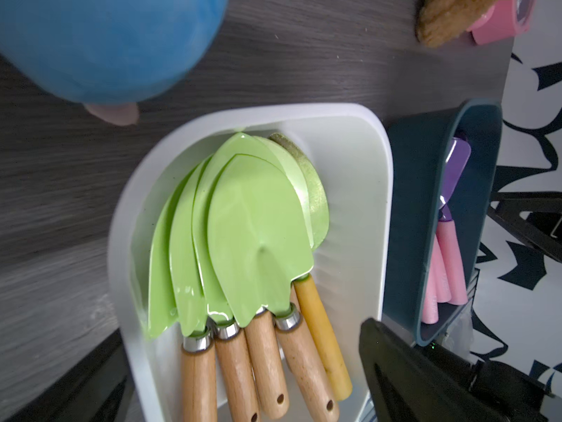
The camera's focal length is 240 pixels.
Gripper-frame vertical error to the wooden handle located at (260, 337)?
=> Down: 2.2 in
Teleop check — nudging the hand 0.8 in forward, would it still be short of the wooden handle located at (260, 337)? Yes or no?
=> Yes
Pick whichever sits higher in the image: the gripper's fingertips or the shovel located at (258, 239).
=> The shovel located at (258, 239)
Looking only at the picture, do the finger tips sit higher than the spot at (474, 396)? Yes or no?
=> Yes
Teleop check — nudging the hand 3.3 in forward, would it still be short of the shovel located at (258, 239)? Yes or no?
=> No
